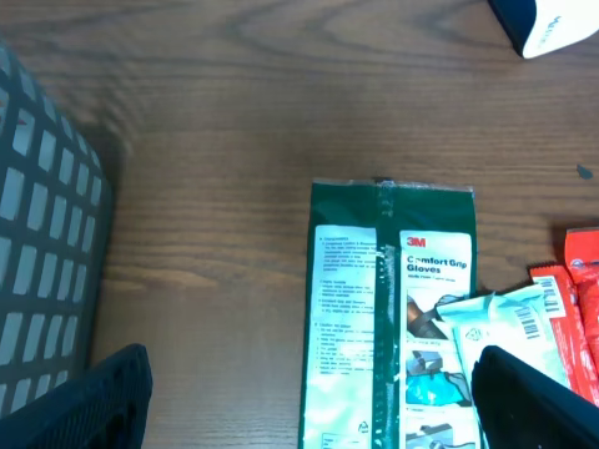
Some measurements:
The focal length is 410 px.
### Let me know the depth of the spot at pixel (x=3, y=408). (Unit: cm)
around 21.1 cm

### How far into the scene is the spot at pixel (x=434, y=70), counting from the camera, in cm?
around 38.5 cm

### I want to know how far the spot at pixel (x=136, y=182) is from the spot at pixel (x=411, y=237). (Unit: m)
around 0.246 m

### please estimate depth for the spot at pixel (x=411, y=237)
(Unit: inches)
around 13.1 in

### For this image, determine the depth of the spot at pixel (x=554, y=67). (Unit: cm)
around 38.1 cm

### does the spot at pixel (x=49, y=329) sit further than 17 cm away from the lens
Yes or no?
yes

